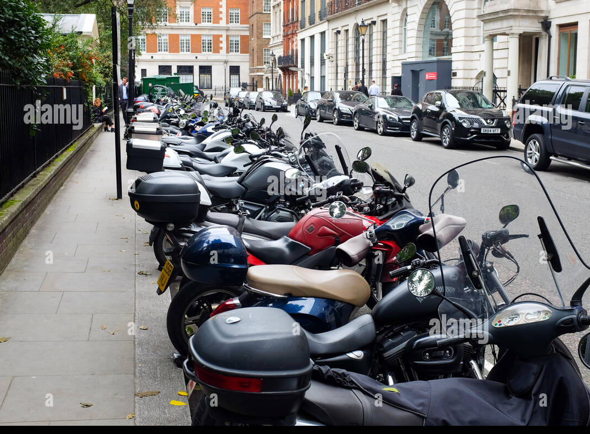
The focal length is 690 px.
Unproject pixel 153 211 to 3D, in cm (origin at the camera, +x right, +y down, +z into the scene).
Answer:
(-102, -4, 499)

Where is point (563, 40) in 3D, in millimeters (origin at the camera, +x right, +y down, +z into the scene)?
(9537, -6251, 24508)

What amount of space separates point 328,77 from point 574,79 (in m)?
40.6

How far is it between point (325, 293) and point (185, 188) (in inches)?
68.2

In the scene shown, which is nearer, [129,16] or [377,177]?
[377,177]

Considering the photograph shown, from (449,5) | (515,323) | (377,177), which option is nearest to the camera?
(515,323)

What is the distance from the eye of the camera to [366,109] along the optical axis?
2548 cm

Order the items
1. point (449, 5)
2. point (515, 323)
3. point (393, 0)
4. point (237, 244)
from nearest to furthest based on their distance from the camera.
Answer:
point (515, 323), point (237, 244), point (449, 5), point (393, 0)

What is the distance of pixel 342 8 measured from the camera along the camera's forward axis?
4960cm

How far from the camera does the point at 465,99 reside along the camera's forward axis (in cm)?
2015

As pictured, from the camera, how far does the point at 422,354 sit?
10.8 feet

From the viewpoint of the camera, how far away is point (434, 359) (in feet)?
10.8

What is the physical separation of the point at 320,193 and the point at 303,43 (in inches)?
2273

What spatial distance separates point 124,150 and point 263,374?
1705 cm

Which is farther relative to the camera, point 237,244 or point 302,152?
point 302,152

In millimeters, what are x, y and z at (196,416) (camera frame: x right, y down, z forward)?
(-339, 688, 2391)

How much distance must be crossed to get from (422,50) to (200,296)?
1350 inches

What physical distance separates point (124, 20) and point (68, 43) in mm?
20638

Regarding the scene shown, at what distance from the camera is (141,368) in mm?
4459

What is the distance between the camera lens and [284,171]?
7.11m

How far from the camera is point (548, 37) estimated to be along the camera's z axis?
25.0 metres

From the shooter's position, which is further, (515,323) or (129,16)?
(129,16)

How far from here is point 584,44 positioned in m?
23.0
